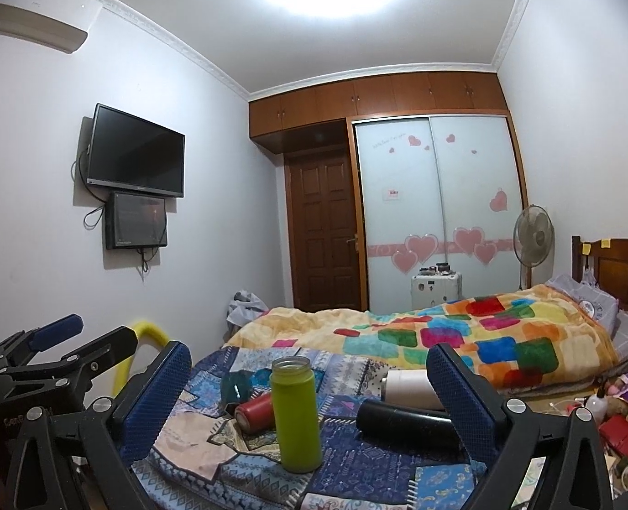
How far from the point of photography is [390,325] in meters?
1.058

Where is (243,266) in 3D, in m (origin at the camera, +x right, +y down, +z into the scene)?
(-0.627, 0.101, 2.460)

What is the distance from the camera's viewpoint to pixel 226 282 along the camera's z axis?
2188 millimetres

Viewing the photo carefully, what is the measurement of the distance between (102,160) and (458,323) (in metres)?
1.783

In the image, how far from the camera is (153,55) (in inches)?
52.27

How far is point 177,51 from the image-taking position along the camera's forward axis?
1.546 metres

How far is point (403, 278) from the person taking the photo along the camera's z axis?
7.617 feet

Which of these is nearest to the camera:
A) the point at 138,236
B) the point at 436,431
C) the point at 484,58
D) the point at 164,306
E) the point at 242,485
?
the point at 242,485

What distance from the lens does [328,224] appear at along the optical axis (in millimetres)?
3133

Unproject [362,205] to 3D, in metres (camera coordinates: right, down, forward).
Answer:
(0.422, -0.436, 2.410)

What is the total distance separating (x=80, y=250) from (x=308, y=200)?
2511mm

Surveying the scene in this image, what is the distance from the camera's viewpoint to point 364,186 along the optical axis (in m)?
2.401

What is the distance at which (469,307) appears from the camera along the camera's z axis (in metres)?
1.149

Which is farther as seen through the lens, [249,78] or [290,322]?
[249,78]

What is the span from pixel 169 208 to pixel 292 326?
1134 millimetres

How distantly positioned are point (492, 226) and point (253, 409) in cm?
233.5

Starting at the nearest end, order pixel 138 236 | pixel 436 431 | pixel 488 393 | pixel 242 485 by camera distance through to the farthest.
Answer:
pixel 488 393, pixel 242 485, pixel 436 431, pixel 138 236

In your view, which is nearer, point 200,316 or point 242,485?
point 242,485

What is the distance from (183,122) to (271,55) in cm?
97.4

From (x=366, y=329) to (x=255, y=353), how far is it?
438 mm

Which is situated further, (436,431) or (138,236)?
(138,236)

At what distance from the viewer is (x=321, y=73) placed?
7.648 feet

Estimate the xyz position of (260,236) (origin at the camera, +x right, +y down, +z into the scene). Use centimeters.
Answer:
(-53.8, -18.9, 282.8)
